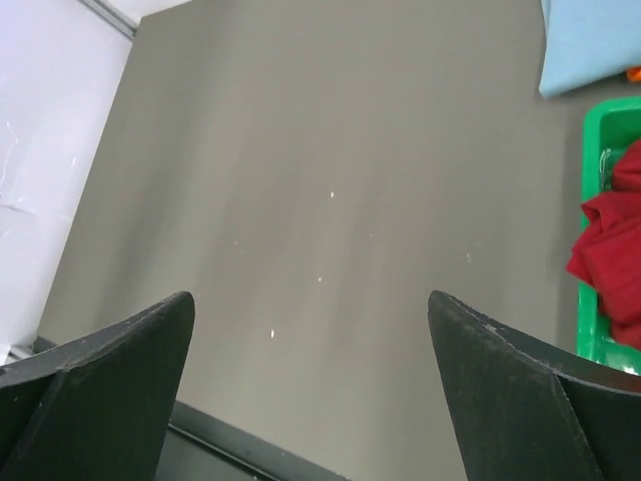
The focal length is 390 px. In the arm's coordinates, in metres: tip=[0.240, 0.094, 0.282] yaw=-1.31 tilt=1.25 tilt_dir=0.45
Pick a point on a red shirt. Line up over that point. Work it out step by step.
Red shirt: at (611, 251)
Going straight down, the gripper lands at: (452, 346)
Gap right in the picture ≈ 0.126 m
Gap up in the picture ≈ 0.050 m
Picture right, in the arm's axes = (cos(yaw), sin(yaw)) = (cos(-1.31), sin(-1.31)) = (0.258, -0.966)
Picture up, in the arm's axes = (-sin(yaw), cos(yaw)) = (0.966, 0.258)
Move = gap right × picture right + gap up × picture up = 0.126 × (0.258, -0.966) + 0.050 × (0.966, 0.258) = (0.081, -0.109) m
New position = tip + move = (0.240, 0.094) + (0.081, -0.109) = (0.321, -0.015) m
Distance to move = √(0.081² + (-0.109)²) = 0.136 m
Lined up before the move (within 0.02 m)? 0.136 ≥ 0.02, so no
